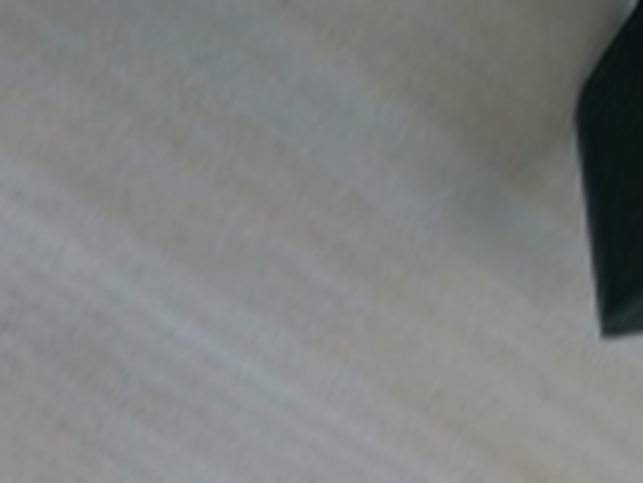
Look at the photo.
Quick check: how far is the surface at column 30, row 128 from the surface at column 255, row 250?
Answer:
About 2.5 cm, straight-line.
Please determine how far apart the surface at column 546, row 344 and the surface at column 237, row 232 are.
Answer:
About 3.6 cm, straight-line.
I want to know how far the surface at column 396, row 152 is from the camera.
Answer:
That's 10.3 cm.
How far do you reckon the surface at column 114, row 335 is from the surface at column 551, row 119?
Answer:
They're about 4.9 cm apart.
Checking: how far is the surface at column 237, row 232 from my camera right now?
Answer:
The camera is 10.4 cm from the surface at column 237, row 232.
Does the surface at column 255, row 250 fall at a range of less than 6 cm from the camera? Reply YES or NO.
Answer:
NO
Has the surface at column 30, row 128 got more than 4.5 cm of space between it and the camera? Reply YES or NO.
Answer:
YES
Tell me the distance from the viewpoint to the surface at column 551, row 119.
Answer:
The surface at column 551, row 119 sits about 10.4 cm away.
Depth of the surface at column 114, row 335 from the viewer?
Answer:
Estimated at 10.6 cm.
